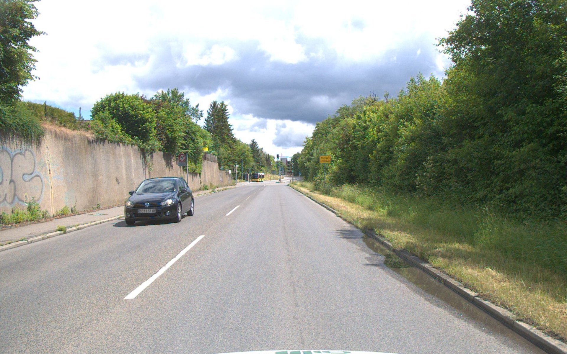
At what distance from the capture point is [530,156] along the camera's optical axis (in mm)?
12253

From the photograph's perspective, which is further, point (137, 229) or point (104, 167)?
point (104, 167)

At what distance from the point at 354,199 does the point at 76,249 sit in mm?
18453

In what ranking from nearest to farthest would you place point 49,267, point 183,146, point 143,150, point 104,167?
point 49,267 → point 104,167 → point 143,150 → point 183,146

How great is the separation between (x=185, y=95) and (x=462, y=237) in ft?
131

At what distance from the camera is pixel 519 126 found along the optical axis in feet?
39.8

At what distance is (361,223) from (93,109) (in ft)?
74.9

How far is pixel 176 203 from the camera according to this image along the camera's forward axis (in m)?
16.3

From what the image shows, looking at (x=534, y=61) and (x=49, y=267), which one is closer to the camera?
(x=49, y=267)

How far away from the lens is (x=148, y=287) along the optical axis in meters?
6.46

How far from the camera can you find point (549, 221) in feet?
37.4

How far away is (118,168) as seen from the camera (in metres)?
25.7

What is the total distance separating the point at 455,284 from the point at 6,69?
13926mm

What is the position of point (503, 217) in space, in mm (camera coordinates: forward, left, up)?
(12462, -5614, -1084)

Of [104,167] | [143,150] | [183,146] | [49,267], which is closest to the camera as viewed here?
[49,267]

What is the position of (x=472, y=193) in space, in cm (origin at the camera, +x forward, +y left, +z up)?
(1695, -654, -65)

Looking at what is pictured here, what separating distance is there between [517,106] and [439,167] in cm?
669

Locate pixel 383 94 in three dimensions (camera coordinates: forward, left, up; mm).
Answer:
(56614, -11367, 9012)

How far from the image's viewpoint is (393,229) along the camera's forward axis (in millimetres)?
11966

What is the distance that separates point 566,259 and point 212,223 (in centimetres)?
998

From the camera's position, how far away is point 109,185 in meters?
24.2

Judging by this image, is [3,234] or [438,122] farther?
[438,122]

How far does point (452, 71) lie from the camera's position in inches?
735
